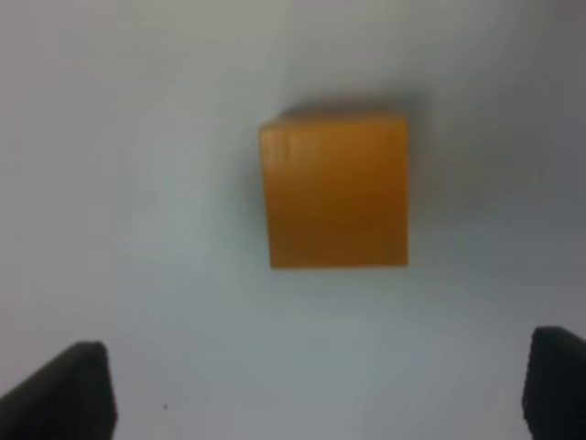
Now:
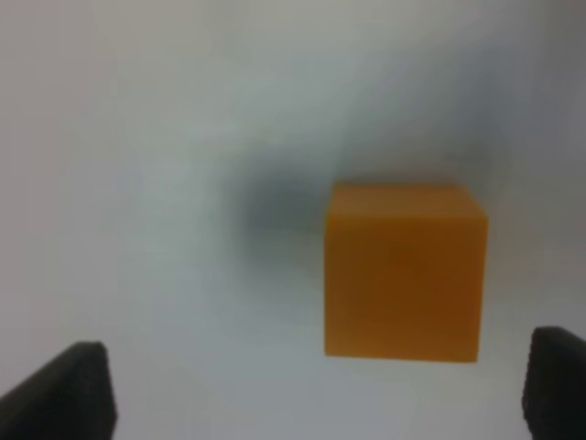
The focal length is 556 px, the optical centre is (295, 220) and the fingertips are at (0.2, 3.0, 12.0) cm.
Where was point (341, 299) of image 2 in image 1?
[282, 215]
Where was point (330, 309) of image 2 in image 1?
[274, 225]
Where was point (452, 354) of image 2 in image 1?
[385, 256]
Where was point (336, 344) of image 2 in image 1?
[281, 256]
